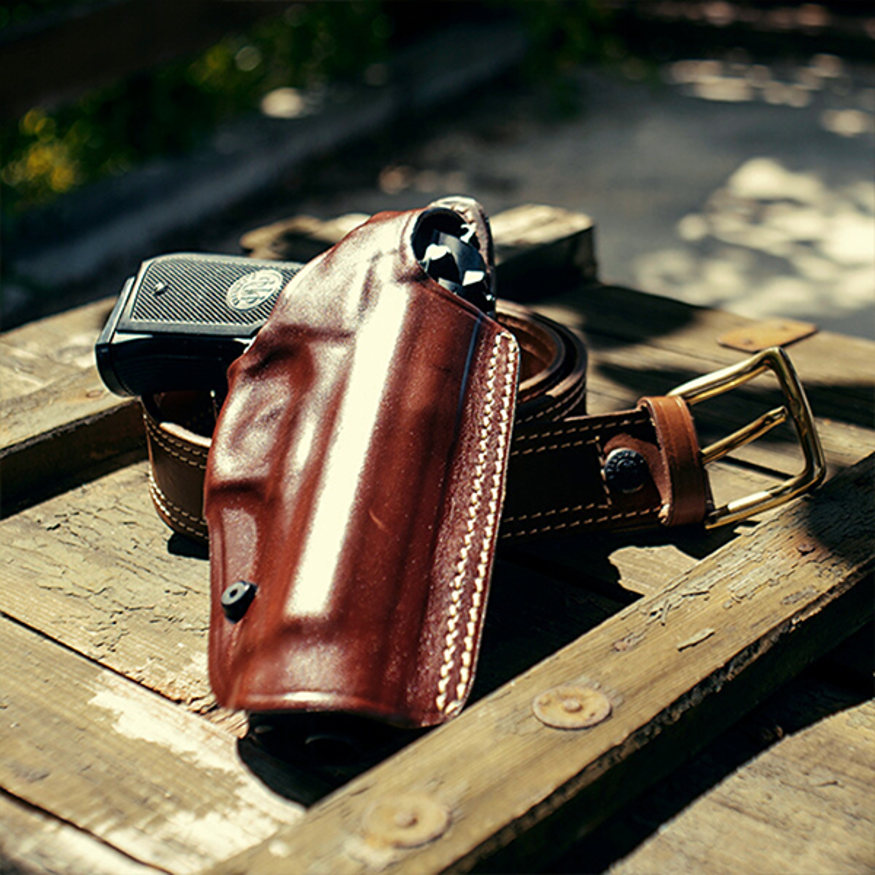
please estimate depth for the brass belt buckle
It's roughly 23.3 inches from the lens.
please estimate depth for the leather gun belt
It's roughly 23.0 inches from the lens.
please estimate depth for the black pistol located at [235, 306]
It's roughly 23.8 inches from the lens.
